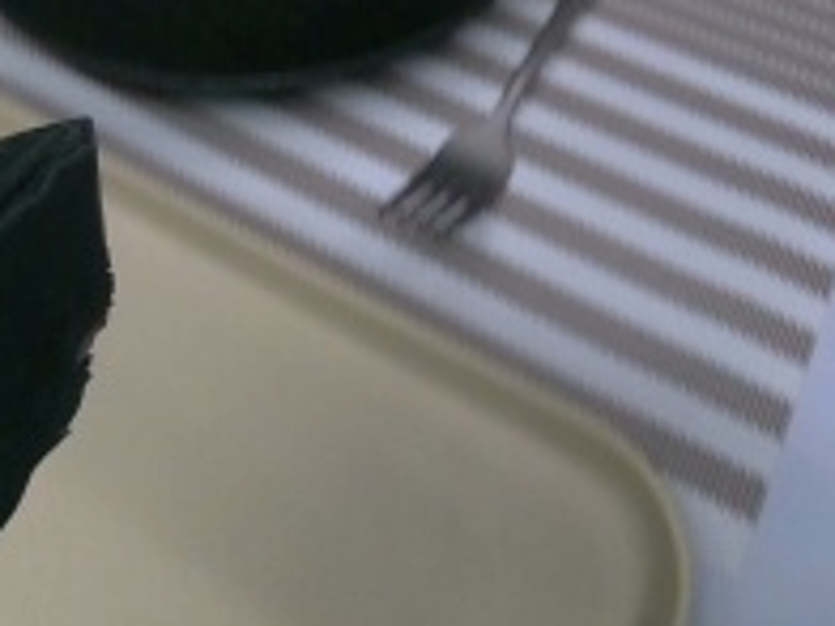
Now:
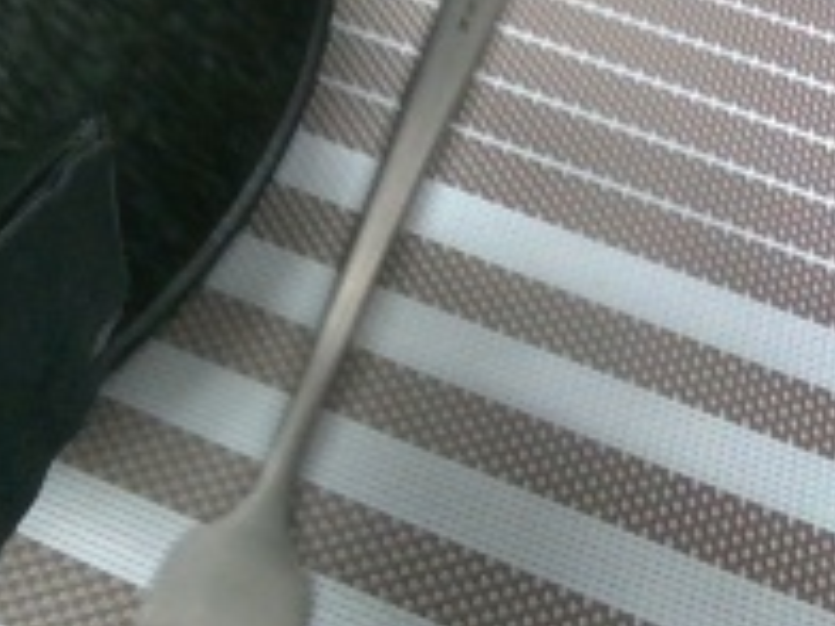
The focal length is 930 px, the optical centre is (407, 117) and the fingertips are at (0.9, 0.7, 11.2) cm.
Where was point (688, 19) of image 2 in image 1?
out of view
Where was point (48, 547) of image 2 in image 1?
[380, 127]
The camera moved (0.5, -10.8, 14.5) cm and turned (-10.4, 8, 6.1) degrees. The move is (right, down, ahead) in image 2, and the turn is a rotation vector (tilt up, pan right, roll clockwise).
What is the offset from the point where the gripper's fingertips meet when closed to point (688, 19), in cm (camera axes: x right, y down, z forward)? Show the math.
In image 1: out of view, so can't triangulate
Depth by eye ≈ 19.4 cm
Right of the camera = (x - centre x) · depth / focal length = (688 - 407) · 19.4 / 930 = 5.9 cm
Down from the camera = (y - centre y) · depth / focal length = (19 - 117) · 19.4 / 930 = -2.0 cm
From the fingertips = (right, down, depth) - fingertips = (5.9, -2.0, 19.4) - (0.9, 0.7, 11.2) = (5.0, -2.7, 8.2) cm
Between the fingers? no
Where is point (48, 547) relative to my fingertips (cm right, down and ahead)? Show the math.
In image 1: (380, 127)
Lens distortion: small
With the camera's turn undone = (380, 127) rotated by (10.4, -8, -6.1) degrees = (239, -34)
Disparity in y = -34 - 547 = -581 px
Pixels from centre = -34 - 117 = -151 px
Depth = (focal length · move down - pixels from centre · move ahead) / disparity = (930 · (-10.8) - (-151) · 14.5) / (-581) = (-10044 - (-2189.5)) / (-581) = -7854.5 / (-581) = 13.5 cm
Right of the camera = (x - centre x) · depth / focal length = (48 - 407) · 13.5 / 930 = -5.2 cm
Down from the camera = (y - centre y) · depth / focal length = (547 - 117) · 13.5 / 930 = 6.2 cm
From the fingertips = (right, down, depth) - fingertips = (-5.2, 6.2, 13.5) - (0.9, 0.7, 11.2) = (-6.1, 5.5, 2.3) cm
Between the fingers? no
